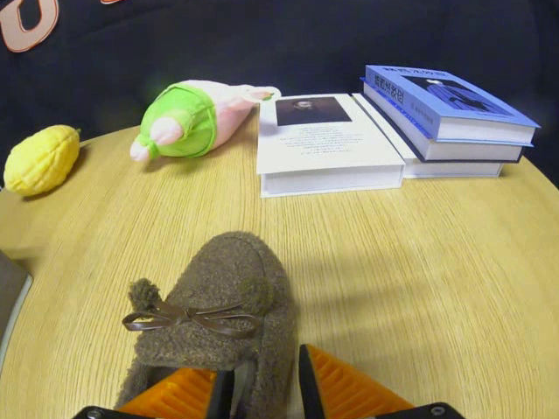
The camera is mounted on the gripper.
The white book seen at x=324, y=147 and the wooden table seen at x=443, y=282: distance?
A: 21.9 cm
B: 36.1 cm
A
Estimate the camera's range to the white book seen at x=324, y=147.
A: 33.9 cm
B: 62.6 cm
A
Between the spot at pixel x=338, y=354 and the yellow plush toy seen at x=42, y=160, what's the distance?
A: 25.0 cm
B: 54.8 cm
B
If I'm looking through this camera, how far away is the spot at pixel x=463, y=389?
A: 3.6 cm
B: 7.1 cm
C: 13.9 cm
C
